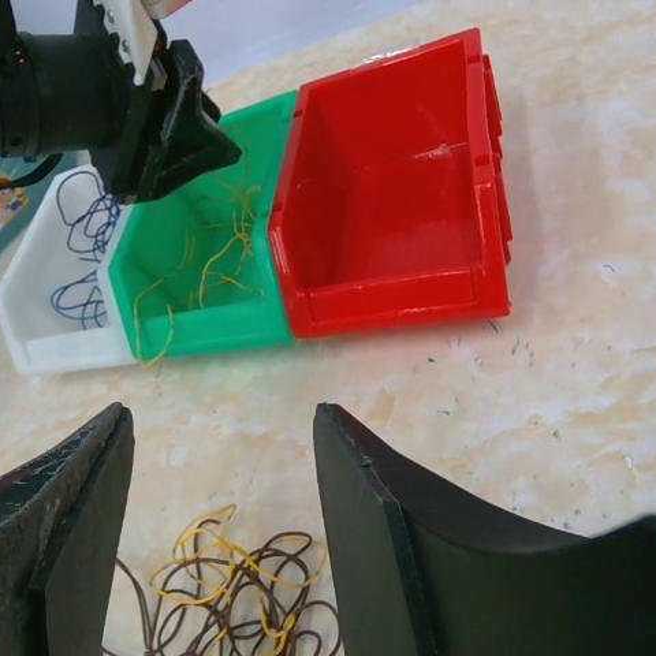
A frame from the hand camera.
> What direction, left or right, puts the gripper in line with the white bin near <44, 321>?
Left.
> Depth reading at the white bin near <44, 321>? (in centimetres)
48.4 cm.
